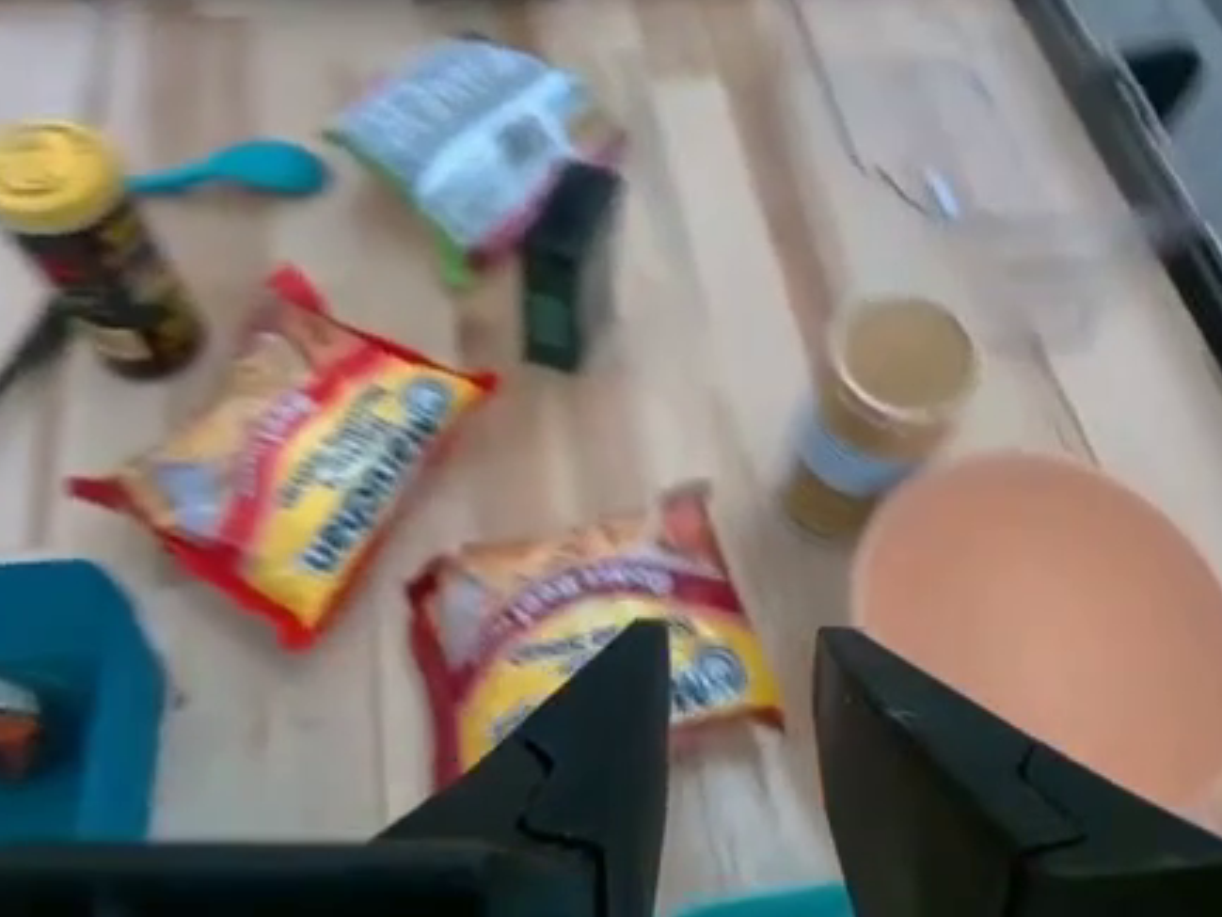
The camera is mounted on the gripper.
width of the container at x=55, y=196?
About 4.3cm
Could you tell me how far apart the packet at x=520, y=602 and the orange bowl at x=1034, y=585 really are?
About 22.0cm
